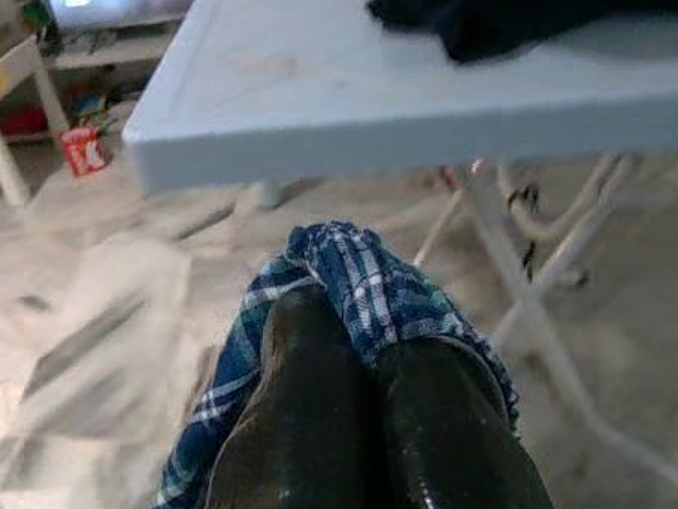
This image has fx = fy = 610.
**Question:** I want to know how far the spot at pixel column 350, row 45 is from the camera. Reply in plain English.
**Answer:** Depth: 0.540 meters.

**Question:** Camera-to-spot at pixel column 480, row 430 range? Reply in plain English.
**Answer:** The depth is 0.060 meters.

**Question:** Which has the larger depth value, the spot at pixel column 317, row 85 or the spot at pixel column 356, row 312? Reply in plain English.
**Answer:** The spot at pixel column 317, row 85 lies farther out.

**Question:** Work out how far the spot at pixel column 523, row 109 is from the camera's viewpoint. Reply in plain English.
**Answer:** Its depth is about 0.415 meters.

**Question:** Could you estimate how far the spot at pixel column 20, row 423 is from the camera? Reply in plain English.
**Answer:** About 1.093 meters.

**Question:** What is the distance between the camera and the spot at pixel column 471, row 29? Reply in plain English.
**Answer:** 0.470 meters, roughly.

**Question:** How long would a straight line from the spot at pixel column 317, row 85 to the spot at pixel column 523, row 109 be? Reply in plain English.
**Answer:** The distance is about 0.153 meters.

